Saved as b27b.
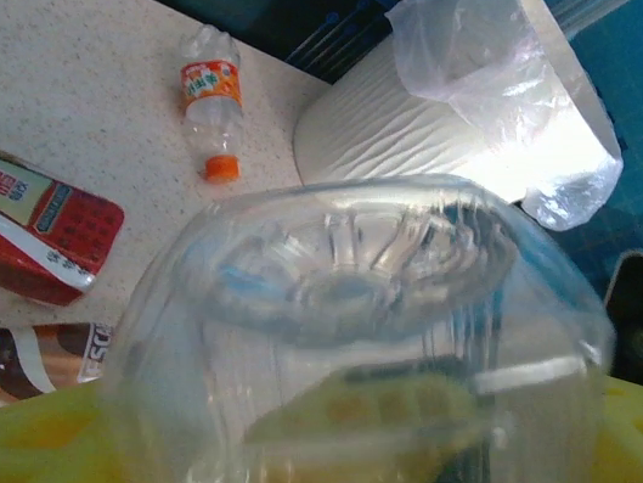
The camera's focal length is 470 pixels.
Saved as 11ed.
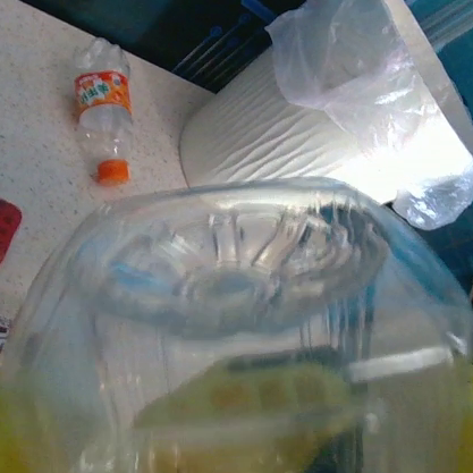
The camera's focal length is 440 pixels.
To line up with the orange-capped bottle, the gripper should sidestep left.
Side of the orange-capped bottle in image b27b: left.
